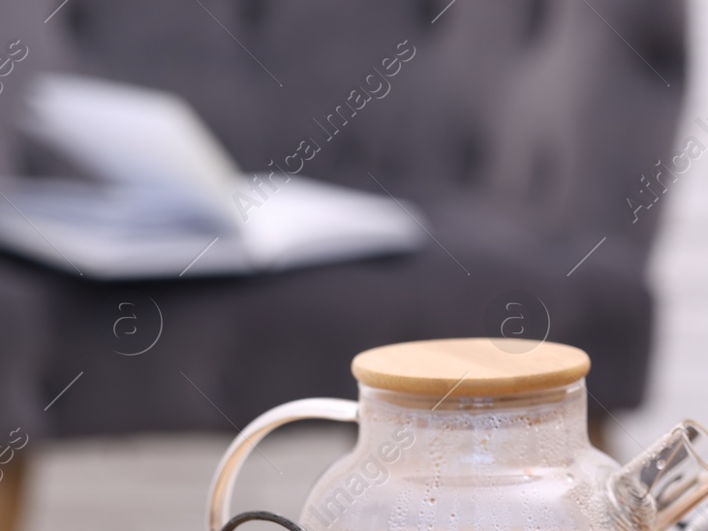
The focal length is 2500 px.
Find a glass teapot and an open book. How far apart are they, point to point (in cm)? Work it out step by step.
Glass teapot: at (477, 524), depth: about 88.7 cm
Open book: at (172, 197), depth: about 176.3 cm
Gap in the image plane: about 37.5 cm
Depth gap = 176.3 - 88.7 = 87.6 cm
Straight-line distance = sqrt(gap in the image plane^2 + depth gap^2) = sqrt(37.5^2 + 87.6^2) = 95.3 cm
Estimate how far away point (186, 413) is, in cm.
168.2
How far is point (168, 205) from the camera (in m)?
1.750
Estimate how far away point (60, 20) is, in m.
2.015
